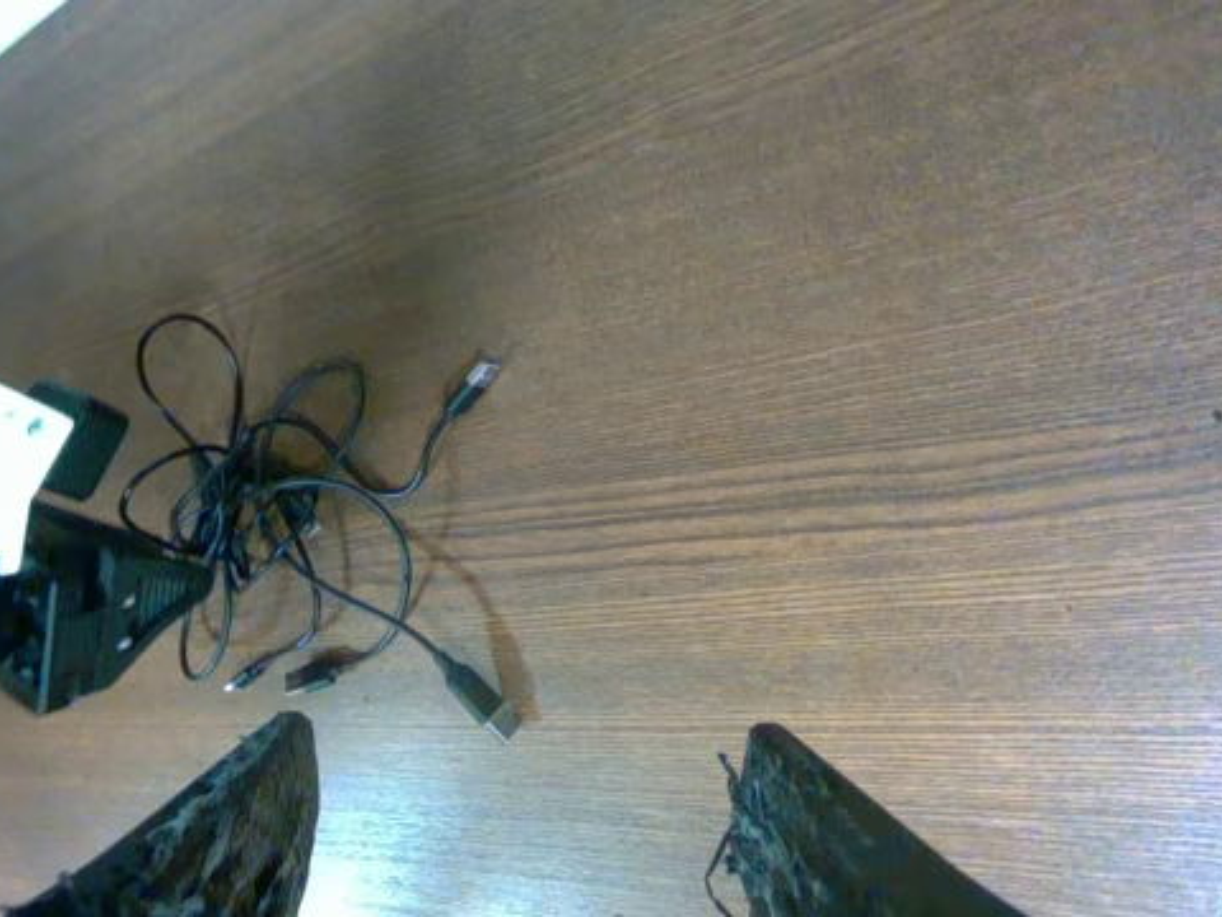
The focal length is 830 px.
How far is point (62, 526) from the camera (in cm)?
37.2
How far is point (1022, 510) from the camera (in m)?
0.277
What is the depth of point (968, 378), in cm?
28.4
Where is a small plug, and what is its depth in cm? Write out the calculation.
Location: (495, 714)
Endpoints: (440, 658), (514, 732)
Size in the image = √((514 - 440)² + (732 - 658)²) = 105 px
True size ≈ 4.9 cm
Distance = focal length · true size / size in the image = 830 · 4.9 / 105 = 38.7 cm
